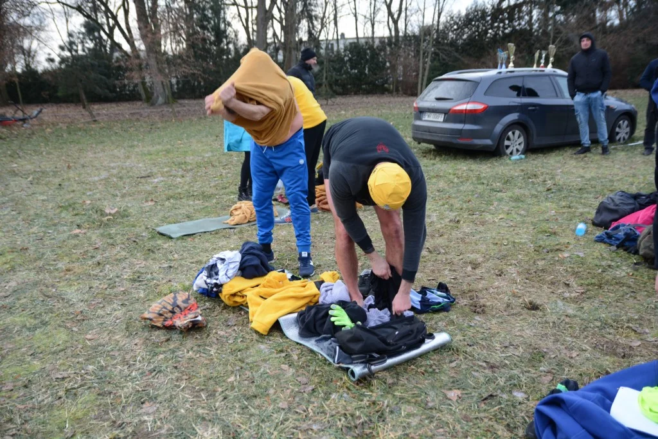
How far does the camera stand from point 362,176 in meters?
2.60

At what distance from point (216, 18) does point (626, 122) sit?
23515 mm

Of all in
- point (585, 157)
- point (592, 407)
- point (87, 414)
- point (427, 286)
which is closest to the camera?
point (592, 407)

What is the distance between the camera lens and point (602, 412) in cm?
195

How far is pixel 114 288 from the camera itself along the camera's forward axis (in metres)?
3.89

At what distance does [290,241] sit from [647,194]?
3.94 metres

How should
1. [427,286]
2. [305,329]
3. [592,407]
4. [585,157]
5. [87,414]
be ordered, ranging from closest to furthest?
[592,407], [87,414], [305,329], [427,286], [585,157]

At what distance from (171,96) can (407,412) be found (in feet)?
61.0

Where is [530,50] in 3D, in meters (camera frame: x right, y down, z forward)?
(10.23, -8.58, 23.56)

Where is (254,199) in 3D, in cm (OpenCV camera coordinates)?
(-67, -18, 418)

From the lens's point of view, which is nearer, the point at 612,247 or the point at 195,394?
the point at 195,394

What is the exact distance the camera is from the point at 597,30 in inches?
843

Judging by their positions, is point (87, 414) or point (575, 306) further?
point (575, 306)

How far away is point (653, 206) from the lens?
4754 millimetres

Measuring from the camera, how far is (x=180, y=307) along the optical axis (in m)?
3.29

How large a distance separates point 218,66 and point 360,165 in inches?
1045

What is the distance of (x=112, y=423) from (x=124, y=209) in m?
4.21

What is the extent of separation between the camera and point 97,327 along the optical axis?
3281mm

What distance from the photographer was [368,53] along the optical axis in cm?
2650

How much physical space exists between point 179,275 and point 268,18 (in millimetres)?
18309

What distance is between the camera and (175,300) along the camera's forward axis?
3330 mm

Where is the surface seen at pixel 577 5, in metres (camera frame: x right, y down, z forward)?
(11.48, -9.89, 21.45)

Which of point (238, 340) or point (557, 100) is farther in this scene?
point (557, 100)
